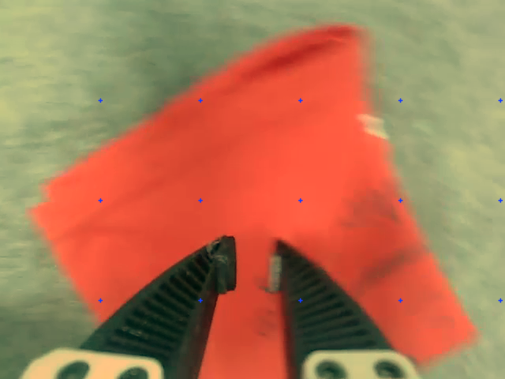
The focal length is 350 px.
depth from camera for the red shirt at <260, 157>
175 mm
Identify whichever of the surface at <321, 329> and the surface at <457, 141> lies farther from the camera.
the surface at <457, 141>
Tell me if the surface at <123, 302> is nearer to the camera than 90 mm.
no
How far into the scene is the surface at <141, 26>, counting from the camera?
161 mm
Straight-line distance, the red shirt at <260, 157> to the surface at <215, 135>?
24 mm
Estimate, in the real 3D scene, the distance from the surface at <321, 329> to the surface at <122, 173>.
121 mm
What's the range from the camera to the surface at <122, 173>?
168 mm
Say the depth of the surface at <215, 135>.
171 mm
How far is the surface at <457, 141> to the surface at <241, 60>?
120 mm
